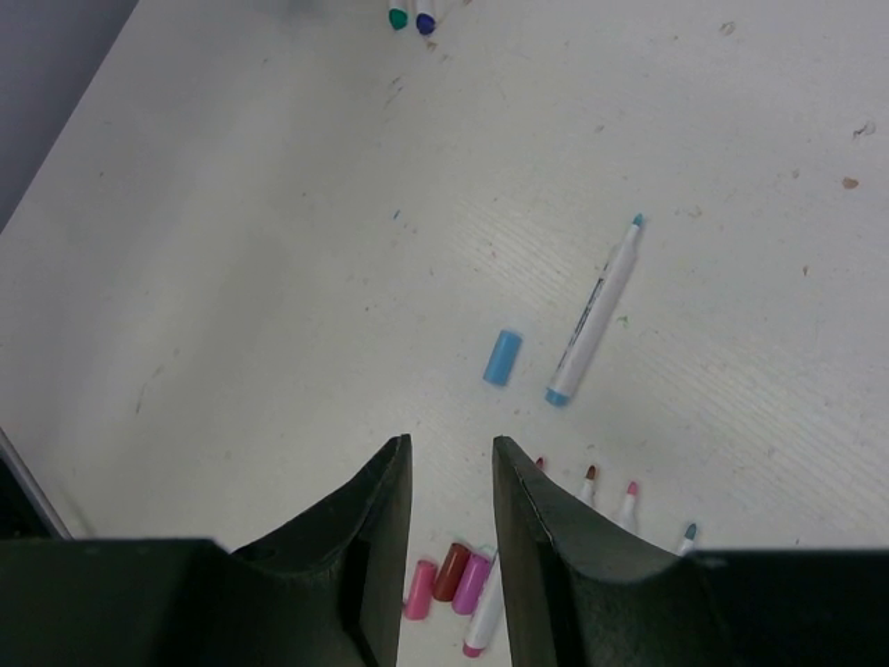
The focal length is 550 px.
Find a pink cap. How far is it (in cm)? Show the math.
Pixel: (418, 603)
Edges: (413, 620), (428, 561)
Apparent size = √((428 − 413)² + (620 − 561)²) = 61 px
Real size ≈ 3.4 cm
Depth = focal length × real size / apparent size = 550 × 3.4 / 61 = 30.7 cm
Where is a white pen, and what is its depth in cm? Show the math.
Pixel: (591, 327)
Edges: (554, 405), (642, 218)
Apparent size = √((642 − 554)² + (405 − 218)²) = 207 px
Real size ≈ 11.2 cm
Depth = focal length × real size / apparent size = 550 × 11.2 / 207 = 29.8 cm
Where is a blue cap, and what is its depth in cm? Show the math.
Pixel: (504, 353)
Edges: (493, 384), (512, 333)
Apparent size = √((512 − 493)² + (384 − 333)²) = 54 px
Real size ≈ 3.0 cm
Depth = focal length × real size / apparent size = 550 × 3.0 / 54 = 30.6 cm
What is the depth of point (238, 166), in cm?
41.1
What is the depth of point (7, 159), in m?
0.522
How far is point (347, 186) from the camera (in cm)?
37.1
